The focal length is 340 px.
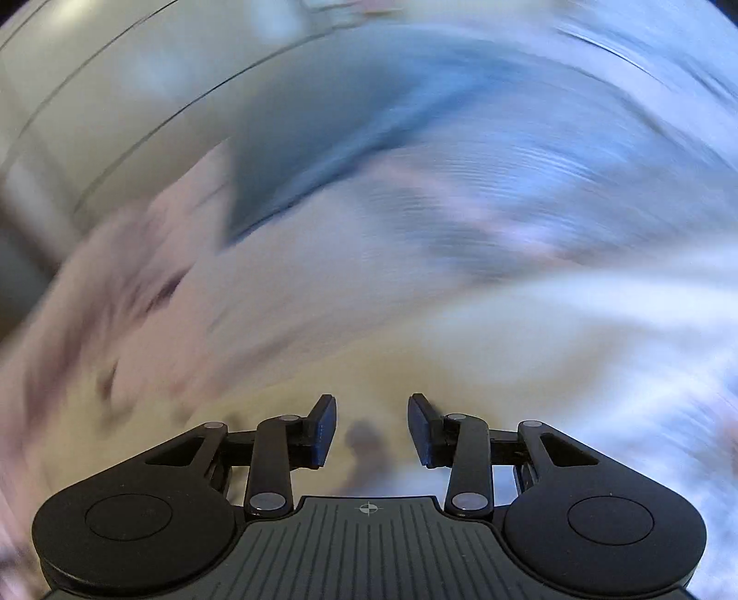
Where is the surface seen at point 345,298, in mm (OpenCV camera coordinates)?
(-19, -15, 246)

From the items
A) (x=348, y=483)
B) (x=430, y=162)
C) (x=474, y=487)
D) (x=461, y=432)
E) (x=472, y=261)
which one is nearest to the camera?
(x=474, y=487)

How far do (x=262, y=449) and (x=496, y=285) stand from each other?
6.24 inches

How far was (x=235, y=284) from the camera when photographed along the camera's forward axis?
1.044 ft

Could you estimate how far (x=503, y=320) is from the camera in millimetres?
172

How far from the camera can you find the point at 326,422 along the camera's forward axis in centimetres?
11.1

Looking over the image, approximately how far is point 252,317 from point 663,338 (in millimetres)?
292

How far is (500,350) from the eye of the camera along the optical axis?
6.45 inches

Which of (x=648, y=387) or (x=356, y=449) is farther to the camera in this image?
(x=356, y=449)

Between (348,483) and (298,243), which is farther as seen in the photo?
(298,243)

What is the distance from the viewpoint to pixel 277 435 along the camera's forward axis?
86 millimetres

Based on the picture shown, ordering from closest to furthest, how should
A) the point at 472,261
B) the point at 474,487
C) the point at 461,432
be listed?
the point at 474,487, the point at 461,432, the point at 472,261

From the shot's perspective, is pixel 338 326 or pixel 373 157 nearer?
pixel 338 326

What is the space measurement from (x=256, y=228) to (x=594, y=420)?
0.365m

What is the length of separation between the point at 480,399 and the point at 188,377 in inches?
9.67

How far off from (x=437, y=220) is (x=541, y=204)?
0.080 meters

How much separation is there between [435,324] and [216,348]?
19.4 centimetres

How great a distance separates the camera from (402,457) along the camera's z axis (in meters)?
0.153

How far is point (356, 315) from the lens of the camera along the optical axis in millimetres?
230

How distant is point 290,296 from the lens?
0.901ft

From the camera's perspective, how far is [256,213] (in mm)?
371

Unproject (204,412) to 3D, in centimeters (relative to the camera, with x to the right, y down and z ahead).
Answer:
(-13.1, 7.2, 24.1)

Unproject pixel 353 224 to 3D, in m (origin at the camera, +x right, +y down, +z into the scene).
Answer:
(-0.016, -0.084, 0.293)
